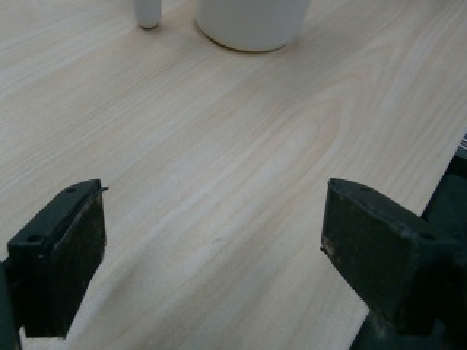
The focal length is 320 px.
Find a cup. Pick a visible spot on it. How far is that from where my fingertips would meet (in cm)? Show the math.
Where the fingertips would meet: pixel (216, 196), depth ≈ 11.4 cm
Cup: pixel (254, 25), depth ≈ 18.4 cm
Ahead = object depth − fingertip depth = 18.4 − 11.4 = 7.0 cm
Right of the fingertips ≈ 2.8 cm
Down from the fingertips ≈ -9.5 cm
Distance = √(ahead² + right² + down²) = √(7.0² + 2.8² + (-9.5)²) = 12.1 cm
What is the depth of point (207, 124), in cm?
16.6
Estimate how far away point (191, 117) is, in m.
0.168
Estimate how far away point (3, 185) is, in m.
0.139
